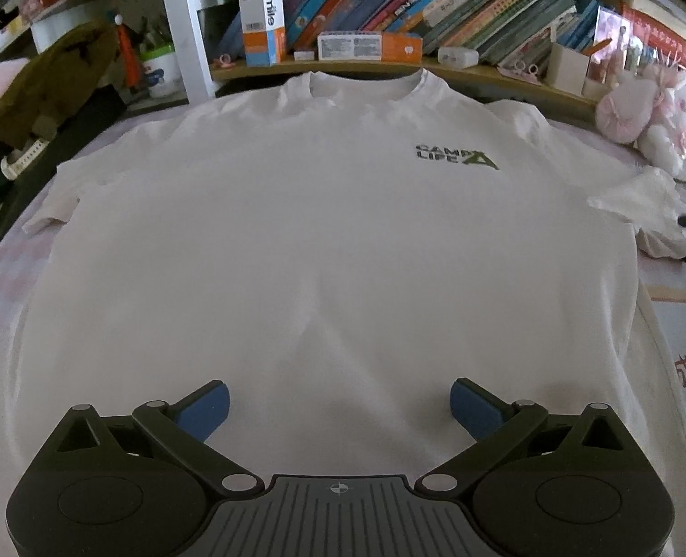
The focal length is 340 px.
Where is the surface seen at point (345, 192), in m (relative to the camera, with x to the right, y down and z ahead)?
(0.002, -0.066, 0.257)

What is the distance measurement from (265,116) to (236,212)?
19.0 cm

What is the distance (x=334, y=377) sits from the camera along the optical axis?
0.523 ft

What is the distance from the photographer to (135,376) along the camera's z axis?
160mm

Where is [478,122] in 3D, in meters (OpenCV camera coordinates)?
(0.153, -0.179, 0.337)

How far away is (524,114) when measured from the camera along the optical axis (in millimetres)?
345

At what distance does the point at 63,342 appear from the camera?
0.575 feet

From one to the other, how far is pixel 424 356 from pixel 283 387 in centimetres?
7.1

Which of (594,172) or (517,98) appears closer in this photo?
(594,172)

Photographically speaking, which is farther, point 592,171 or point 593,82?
point 593,82

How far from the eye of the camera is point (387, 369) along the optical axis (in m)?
0.161

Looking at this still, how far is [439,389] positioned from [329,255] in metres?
0.105

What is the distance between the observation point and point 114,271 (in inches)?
8.55

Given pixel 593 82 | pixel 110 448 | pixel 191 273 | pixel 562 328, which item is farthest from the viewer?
pixel 593 82

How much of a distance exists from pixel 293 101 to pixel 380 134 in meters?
0.149

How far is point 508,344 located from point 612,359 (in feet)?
0.240

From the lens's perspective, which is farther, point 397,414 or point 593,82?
point 593,82

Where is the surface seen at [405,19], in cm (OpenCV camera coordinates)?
(9.3, -39.0, 39.7)

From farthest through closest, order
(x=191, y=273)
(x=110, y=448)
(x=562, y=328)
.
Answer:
(x=191, y=273)
(x=562, y=328)
(x=110, y=448)

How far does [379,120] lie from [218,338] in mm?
283

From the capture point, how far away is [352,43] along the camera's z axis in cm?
39.5

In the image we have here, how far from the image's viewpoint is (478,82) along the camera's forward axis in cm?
39.9

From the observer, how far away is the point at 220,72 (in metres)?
0.432
